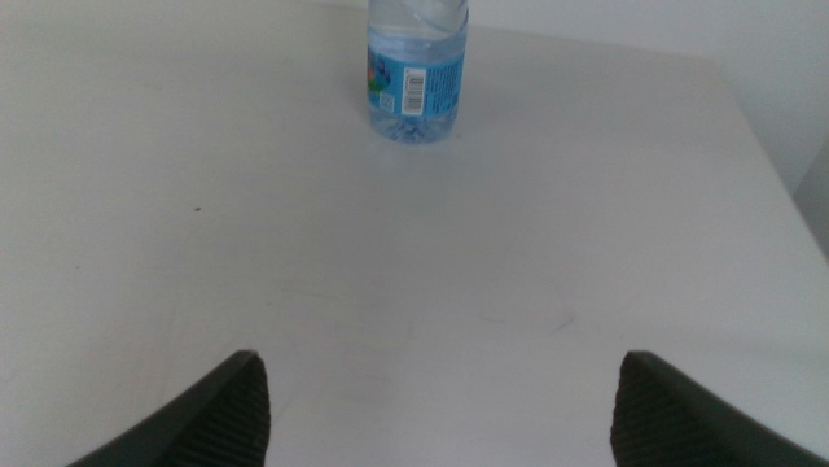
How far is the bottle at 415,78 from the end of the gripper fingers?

0.280 m

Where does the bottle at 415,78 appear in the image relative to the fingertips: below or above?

above

